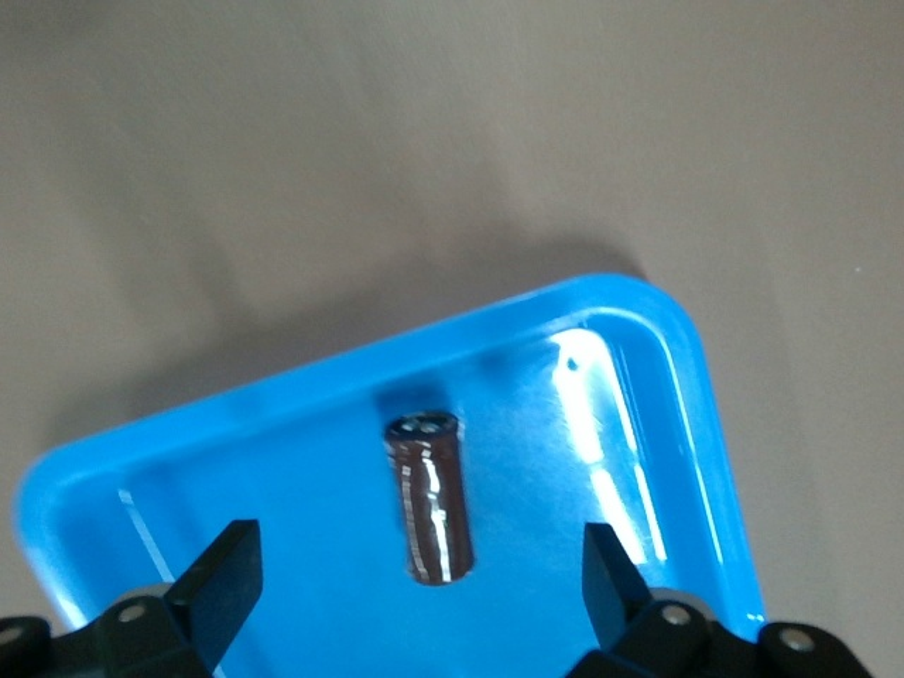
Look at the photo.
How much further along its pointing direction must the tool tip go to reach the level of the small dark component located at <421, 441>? 0.035 m.
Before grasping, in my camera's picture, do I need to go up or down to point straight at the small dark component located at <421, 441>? Up.
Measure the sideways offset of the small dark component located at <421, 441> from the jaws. Left: 0.002 m.
